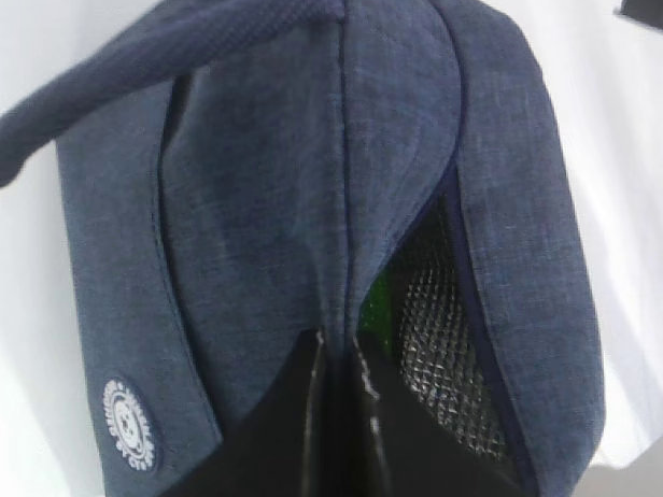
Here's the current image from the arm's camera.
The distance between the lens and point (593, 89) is 451 mm.
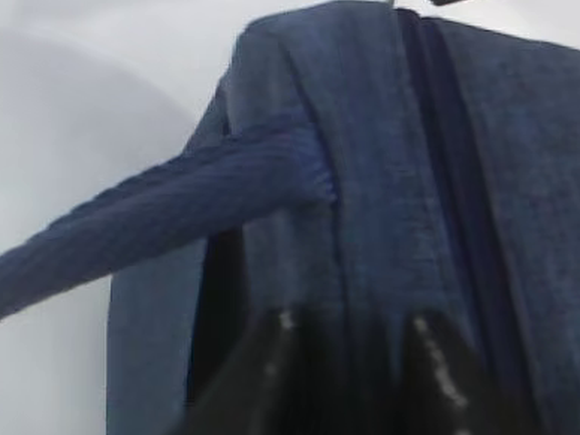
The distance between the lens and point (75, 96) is 345 mm.
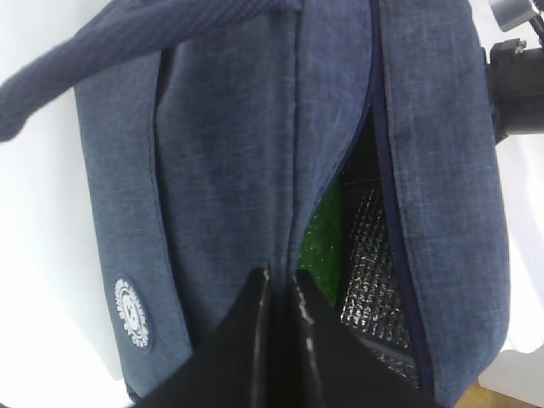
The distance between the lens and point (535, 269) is 431 mm.
